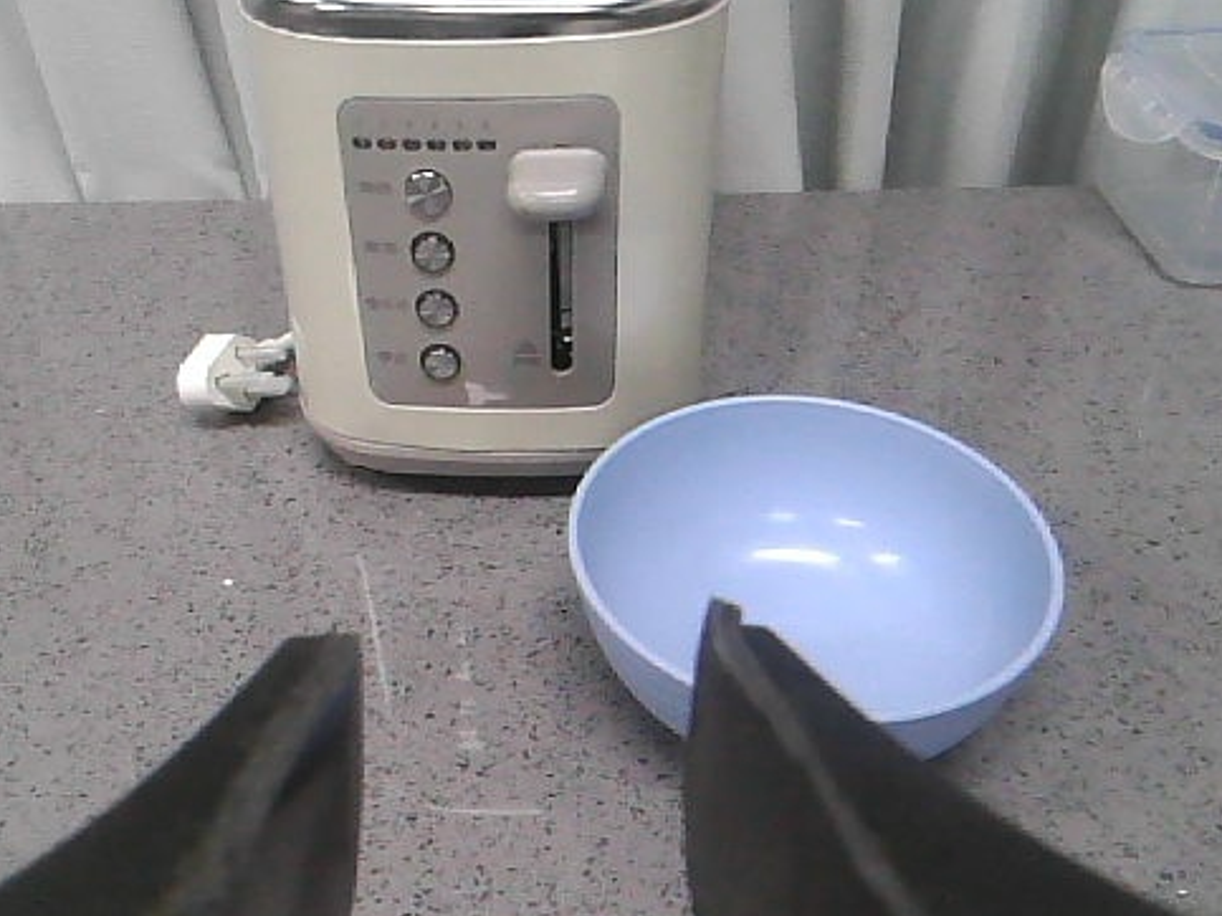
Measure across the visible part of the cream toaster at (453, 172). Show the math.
Physical size: about 13.5 cm
Opposite edges: (269, 172), (709, 172)
Size in pixels = 709 - 269 = 440 px
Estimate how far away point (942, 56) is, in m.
0.629
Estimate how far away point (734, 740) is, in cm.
10.4
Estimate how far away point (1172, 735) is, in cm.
35.3
